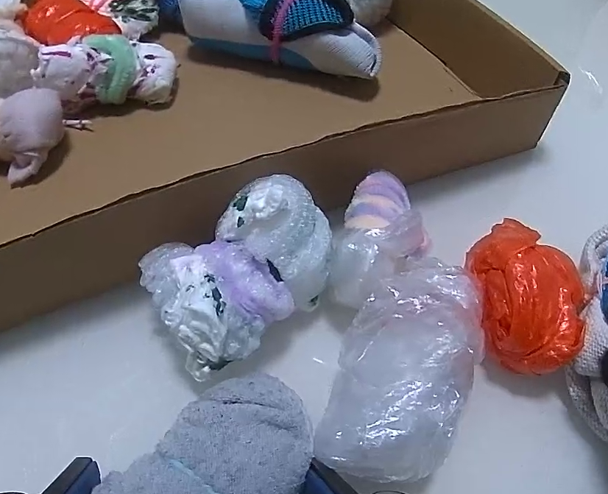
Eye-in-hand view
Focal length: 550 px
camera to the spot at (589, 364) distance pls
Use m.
0.168 meters
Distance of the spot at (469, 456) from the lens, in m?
0.168 meters
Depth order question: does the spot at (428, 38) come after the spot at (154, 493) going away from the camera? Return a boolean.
True
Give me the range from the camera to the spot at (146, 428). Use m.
0.159 meters
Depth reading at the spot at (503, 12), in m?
0.393 meters
